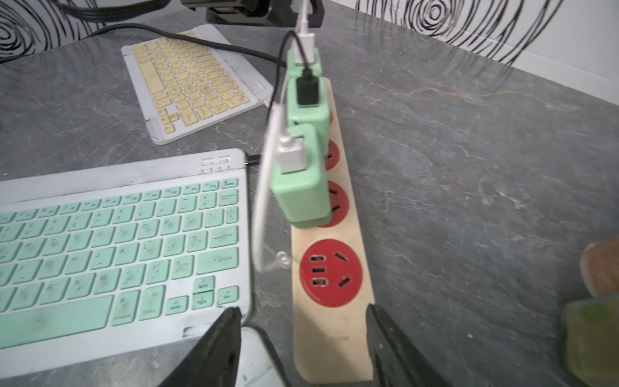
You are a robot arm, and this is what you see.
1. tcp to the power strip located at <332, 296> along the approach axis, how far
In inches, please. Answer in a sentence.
The along-axis distance from the fingertips to the power strip works out to 0.7 inches.
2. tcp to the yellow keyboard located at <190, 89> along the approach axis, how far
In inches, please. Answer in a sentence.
The along-axis distance from the fingertips to the yellow keyboard works out to 9.4 inches.
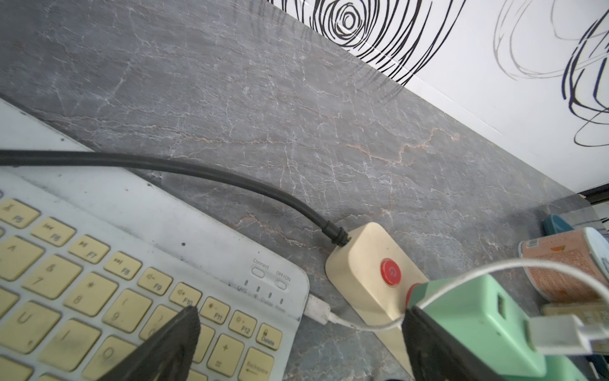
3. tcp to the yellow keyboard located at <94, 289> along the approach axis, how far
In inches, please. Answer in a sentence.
The along-axis distance from the fingertips to the yellow keyboard works out to 0.3 inches.
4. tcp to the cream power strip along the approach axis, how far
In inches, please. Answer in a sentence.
The along-axis distance from the fingertips to the cream power strip works out to 1.5 inches.
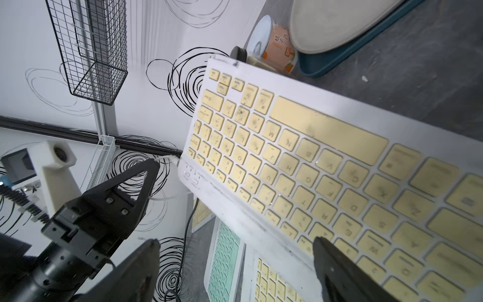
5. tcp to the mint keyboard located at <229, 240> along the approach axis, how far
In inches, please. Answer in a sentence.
The along-axis distance from the fingertips to the mint keyboard located at <229, 240> works out to 6.9 inches.
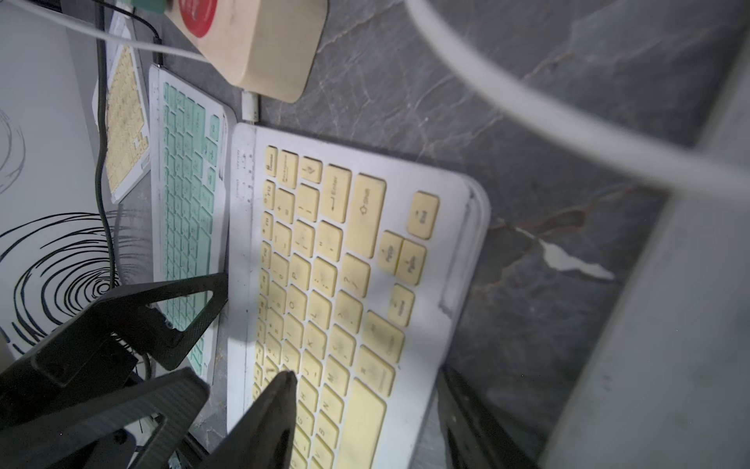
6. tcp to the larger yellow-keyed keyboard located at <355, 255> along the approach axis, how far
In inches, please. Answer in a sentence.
The along-axis distance from the fingertips to the larger yellow-keyed keyboard located at <355, 255> works out to 1.2 inches.
